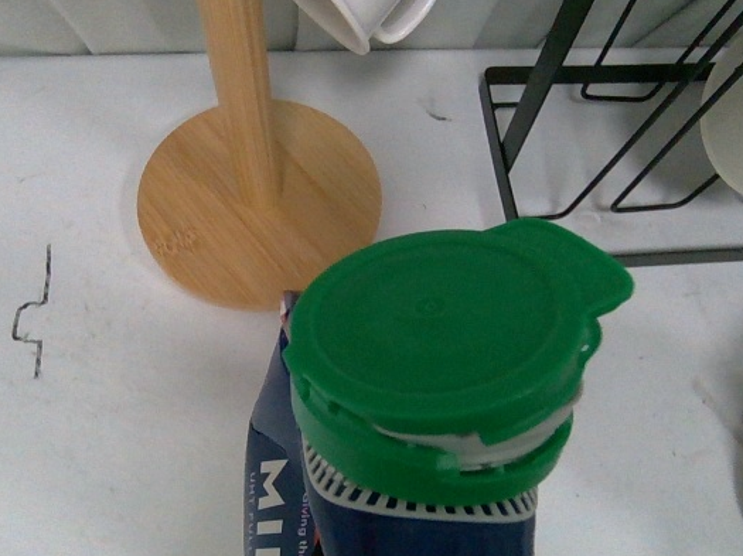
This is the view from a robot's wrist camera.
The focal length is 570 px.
Question: I'm curious how wide the green cap is.
Answer: Roughly 3.1 cm.

